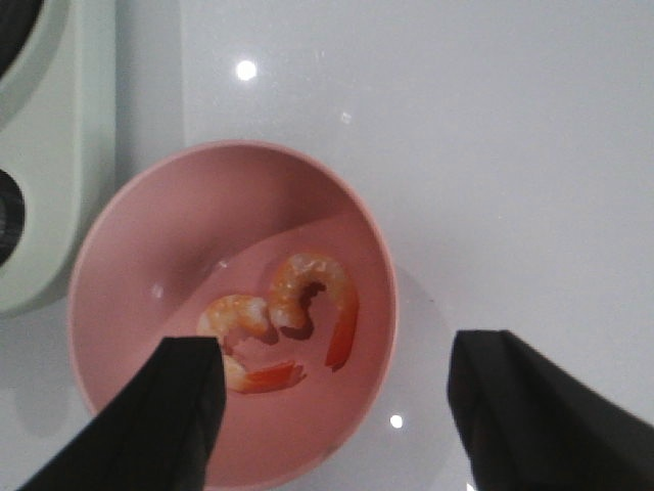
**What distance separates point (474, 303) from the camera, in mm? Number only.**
236

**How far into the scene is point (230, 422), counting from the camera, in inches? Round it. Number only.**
9

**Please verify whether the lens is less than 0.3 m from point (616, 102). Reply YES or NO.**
YES

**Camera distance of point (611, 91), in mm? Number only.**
240

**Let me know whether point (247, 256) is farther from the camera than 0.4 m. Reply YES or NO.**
NO

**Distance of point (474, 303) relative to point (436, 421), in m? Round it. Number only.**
0.06

